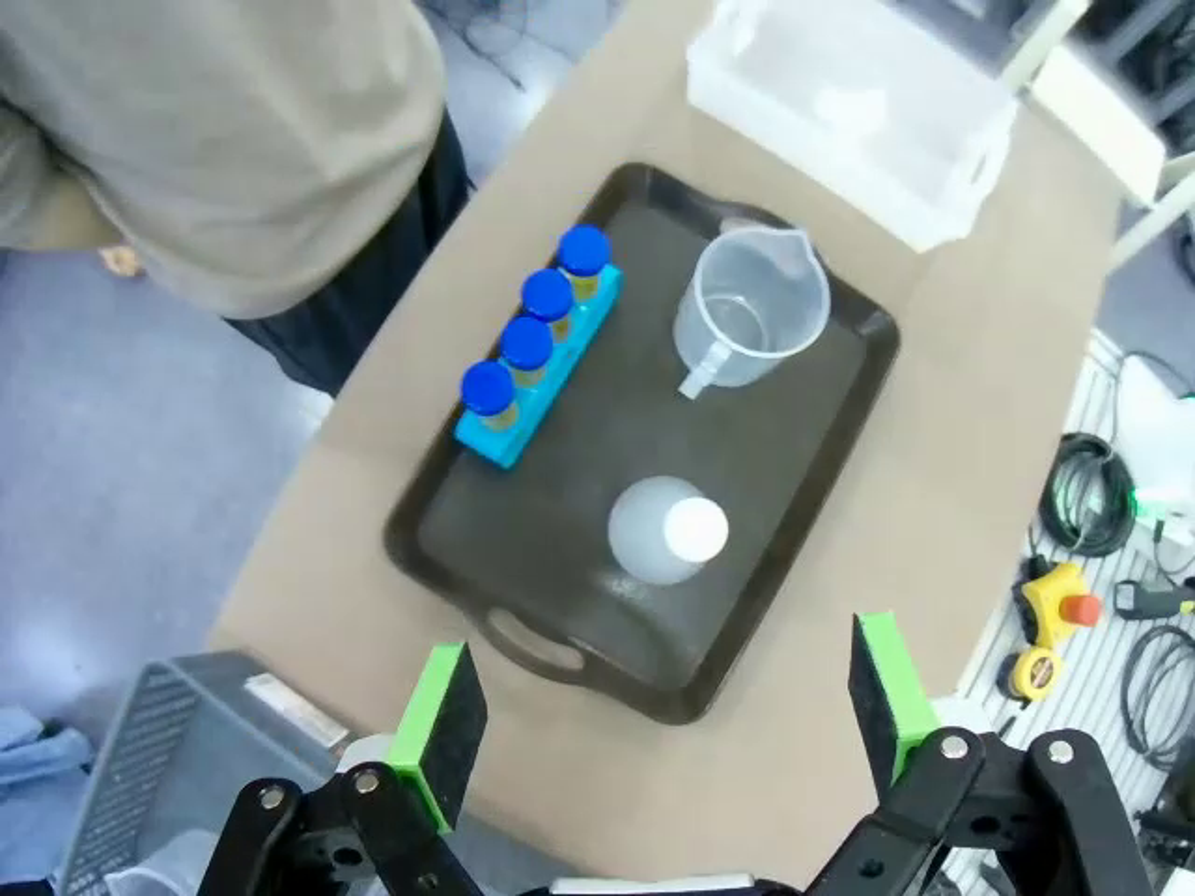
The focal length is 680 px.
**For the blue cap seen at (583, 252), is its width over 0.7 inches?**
Yep.

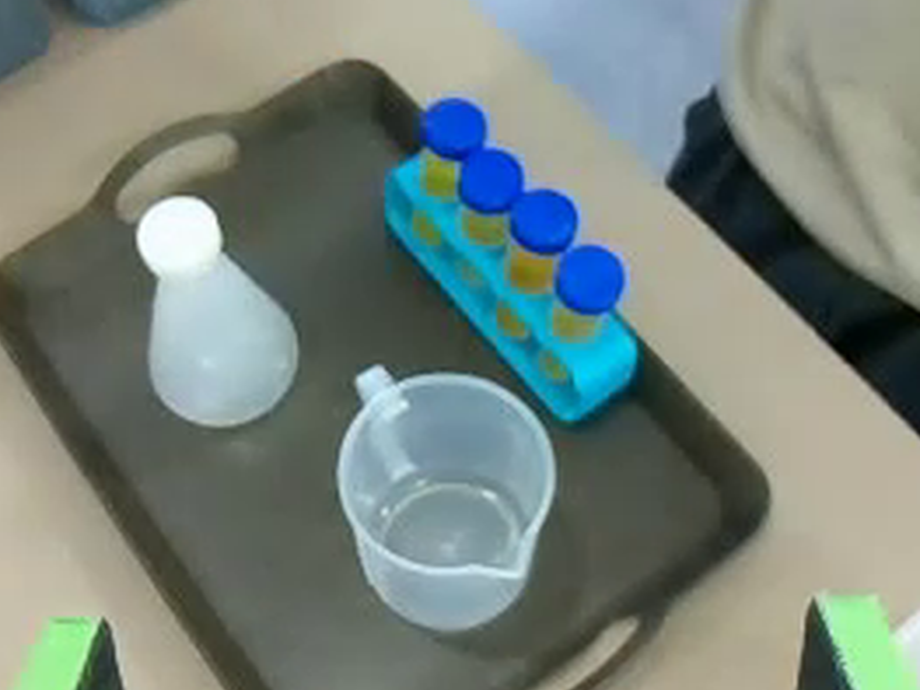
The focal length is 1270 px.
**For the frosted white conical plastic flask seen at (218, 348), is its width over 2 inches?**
Yep.

